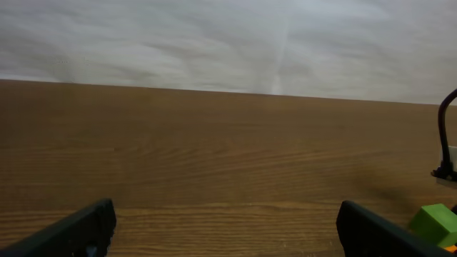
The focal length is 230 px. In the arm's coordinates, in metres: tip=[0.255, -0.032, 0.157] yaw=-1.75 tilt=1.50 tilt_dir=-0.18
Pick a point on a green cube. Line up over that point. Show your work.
Green cube: pixel (433, 222)
Spot straight below the gripper: below the image
Offset right in the image: about 0.260 m
Offset up in the image: about 0.120 m
Image right, in the arm's axes = (cos(yaw), sin(yaw)) = (cos(-1.75), sin(-1.75)) = (-0.178, -0.984)
Image up, in the arm's axes = (-sin(yaw), cos(yaw)) = (0.984, -0.178)
Move = offset right * image right + offset up * image up = 0.260 * (-0.178, -0.984) + 0.120 * (0.984, -0.178) = (0.072, -0.277) m
Target = tip + move = (0.255, -0.032) + (0.072, -0.277) = (0.327, -0.309) m
Length of the move = sqrt(0.072^2 + (-0.277)^2) = 0.286 m
Lined up before the move (within 0.02 m)? 0.286 >= 0.02, so no
